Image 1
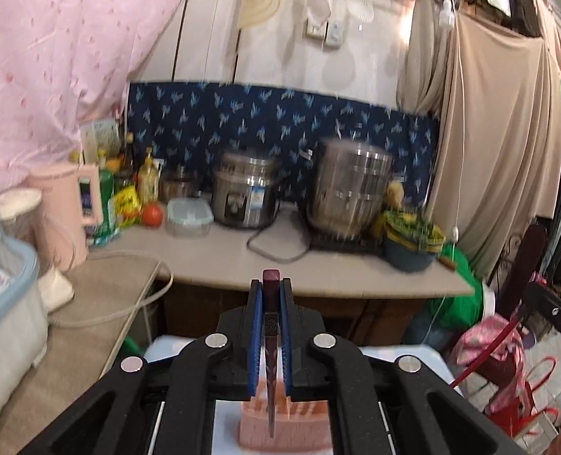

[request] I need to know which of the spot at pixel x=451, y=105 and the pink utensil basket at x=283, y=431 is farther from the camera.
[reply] spot at pixel x=451, y=105
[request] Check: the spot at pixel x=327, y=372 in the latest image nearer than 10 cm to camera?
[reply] Yep.
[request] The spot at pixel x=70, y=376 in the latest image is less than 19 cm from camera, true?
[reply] Nope.
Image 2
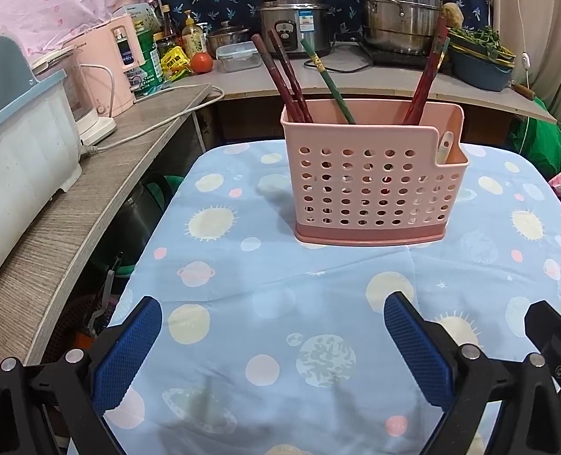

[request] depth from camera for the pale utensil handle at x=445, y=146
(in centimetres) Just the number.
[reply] 25.7
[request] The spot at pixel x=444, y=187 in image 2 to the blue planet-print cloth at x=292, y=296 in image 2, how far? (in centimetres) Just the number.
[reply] 18.9
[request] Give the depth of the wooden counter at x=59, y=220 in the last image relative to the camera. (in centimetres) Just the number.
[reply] 29.2
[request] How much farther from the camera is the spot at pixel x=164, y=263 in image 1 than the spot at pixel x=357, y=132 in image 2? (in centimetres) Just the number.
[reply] 49.3
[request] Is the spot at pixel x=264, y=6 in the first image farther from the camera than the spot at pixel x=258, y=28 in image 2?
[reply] Nope.
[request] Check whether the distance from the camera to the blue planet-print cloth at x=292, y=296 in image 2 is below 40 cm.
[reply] Yep.
